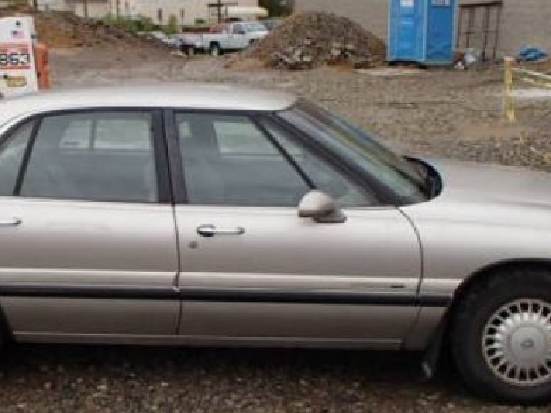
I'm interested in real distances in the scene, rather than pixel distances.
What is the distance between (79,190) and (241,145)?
31.0 inches

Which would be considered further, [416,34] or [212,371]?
[416,34]

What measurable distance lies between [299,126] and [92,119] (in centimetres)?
100

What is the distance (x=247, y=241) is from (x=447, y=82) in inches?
676

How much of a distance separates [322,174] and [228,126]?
0.50 meters

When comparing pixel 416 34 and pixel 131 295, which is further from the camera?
pixel 416 34

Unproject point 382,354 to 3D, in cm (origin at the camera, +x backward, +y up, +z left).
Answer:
(-453, -76, -55)

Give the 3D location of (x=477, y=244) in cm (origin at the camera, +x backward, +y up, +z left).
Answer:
(-381, -16, -88)

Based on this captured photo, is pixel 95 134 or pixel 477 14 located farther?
pixel 477 14

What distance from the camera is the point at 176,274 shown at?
385cm

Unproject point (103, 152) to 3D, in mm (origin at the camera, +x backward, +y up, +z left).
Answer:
(-4062, 256, 820)

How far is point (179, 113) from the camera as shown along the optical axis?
4.10 meters

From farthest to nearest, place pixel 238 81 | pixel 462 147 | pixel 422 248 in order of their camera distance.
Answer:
pixel 238 81
pixel 462 147
pixel 422 248

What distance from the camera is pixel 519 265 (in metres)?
3.87

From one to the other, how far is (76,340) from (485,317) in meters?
1.88

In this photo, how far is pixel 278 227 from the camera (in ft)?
12.5

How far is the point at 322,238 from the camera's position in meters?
3.81

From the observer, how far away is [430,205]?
3.96 m

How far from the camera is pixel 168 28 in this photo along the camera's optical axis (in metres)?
77.4

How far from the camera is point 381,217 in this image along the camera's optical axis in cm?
387

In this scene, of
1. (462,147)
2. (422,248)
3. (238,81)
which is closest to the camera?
(422,248)

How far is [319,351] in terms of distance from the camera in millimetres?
4547

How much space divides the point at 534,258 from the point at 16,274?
7.56 feet
